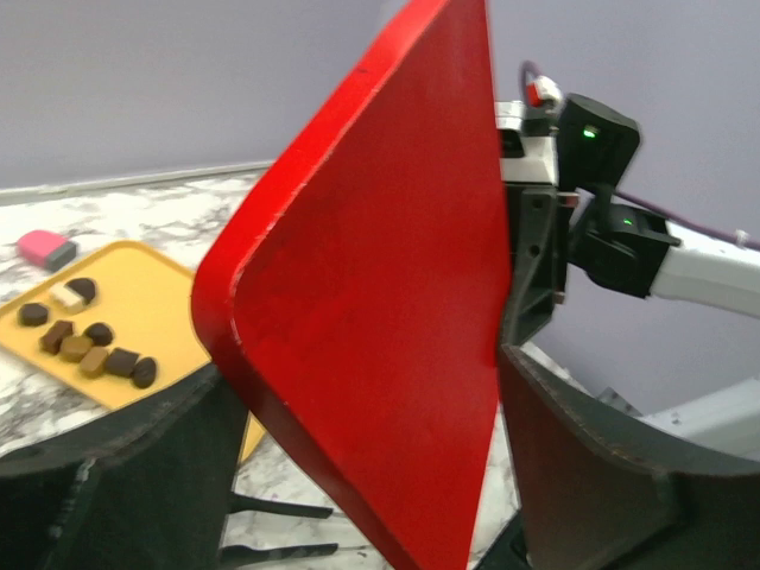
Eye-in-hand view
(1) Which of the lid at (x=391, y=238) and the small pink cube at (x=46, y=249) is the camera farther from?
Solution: That would be the small pink cube.
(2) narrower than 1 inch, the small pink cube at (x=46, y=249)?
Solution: no
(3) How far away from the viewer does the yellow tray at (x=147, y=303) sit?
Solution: The camera is 24.9 inches from the yellow tray at (x=147, y=303).
